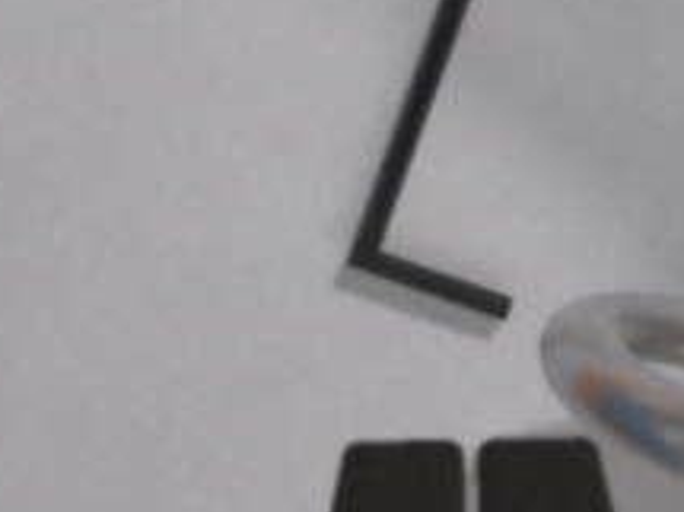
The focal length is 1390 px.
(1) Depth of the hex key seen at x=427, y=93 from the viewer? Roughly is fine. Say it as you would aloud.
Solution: twenty-one centimetres
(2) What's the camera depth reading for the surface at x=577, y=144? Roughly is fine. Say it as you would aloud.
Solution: twenty-one centimetres
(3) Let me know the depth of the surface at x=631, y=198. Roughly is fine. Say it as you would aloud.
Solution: twenty-one centimetres
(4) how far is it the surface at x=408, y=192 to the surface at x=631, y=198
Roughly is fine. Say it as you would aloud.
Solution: three centimetres
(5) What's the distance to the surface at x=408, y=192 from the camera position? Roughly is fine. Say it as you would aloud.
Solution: twenty-one centimetres
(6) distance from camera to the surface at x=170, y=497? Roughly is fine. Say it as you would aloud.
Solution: twenty-three centimetres
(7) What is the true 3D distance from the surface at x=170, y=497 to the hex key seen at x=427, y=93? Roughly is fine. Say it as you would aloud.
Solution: eight centimetres
